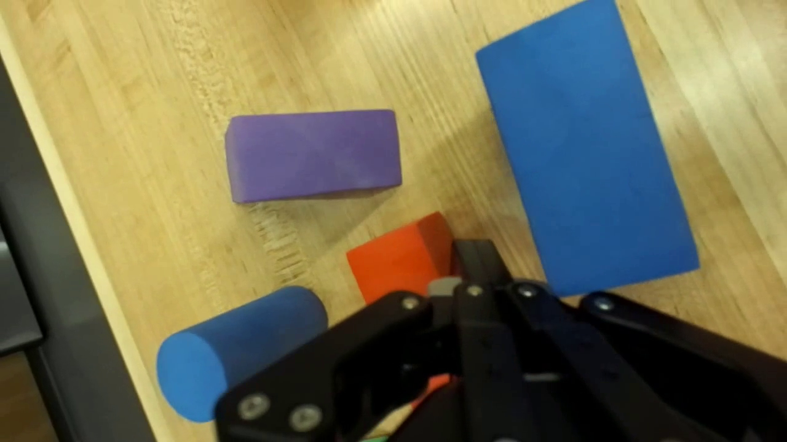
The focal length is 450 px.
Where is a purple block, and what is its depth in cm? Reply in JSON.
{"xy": [314, 157], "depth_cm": 20.1}
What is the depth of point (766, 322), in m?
0.174
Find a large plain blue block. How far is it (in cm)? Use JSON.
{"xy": [591, 153], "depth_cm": 12.3}
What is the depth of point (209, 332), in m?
0.183
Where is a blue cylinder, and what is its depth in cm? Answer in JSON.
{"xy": [246, 349], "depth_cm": 18.8}
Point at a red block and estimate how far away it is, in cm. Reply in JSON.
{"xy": [393, 254], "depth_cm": 18.5}
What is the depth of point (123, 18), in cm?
28.2
